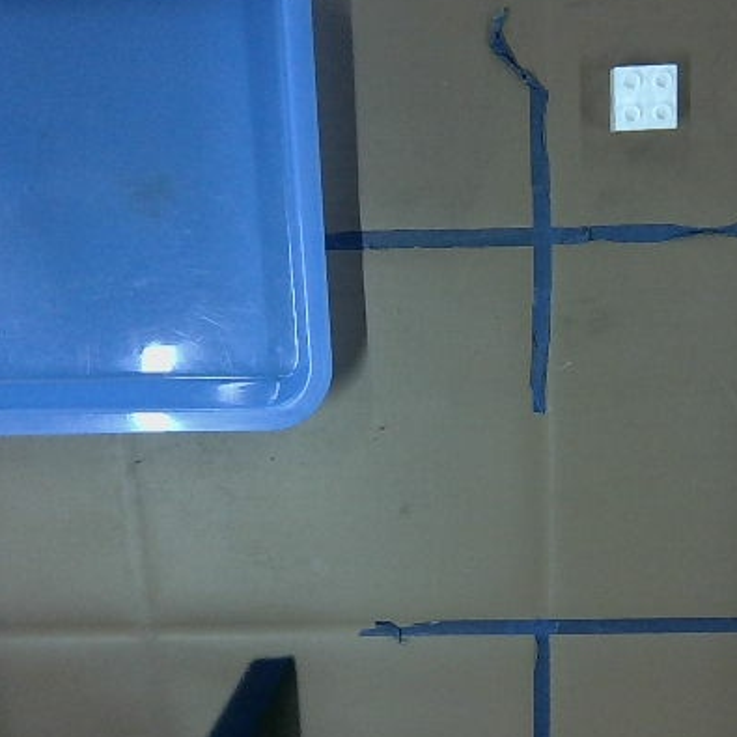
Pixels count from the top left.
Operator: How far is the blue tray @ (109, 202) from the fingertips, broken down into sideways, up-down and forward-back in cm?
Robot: 22.4 to the left; 10.9 up; 33.1 forward
